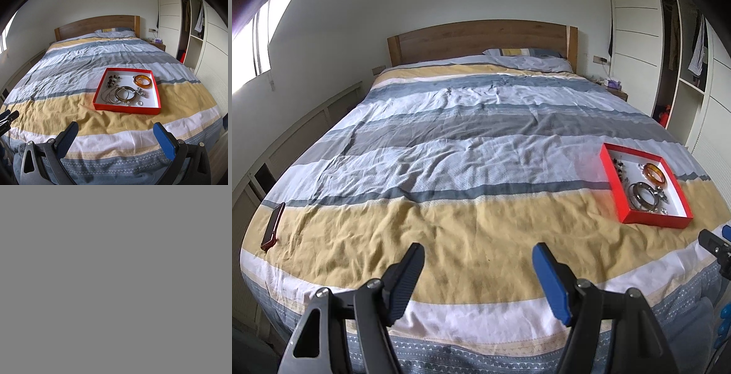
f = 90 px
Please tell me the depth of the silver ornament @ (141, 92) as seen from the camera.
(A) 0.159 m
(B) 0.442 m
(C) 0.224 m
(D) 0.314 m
(D)
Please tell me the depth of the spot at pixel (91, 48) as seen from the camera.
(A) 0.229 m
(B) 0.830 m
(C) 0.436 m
(B)
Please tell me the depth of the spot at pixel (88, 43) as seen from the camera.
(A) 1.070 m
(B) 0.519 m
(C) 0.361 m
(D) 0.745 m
(A)
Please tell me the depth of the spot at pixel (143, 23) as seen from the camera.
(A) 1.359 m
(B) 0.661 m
(A)
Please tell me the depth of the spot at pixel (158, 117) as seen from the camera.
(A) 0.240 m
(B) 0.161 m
(A)
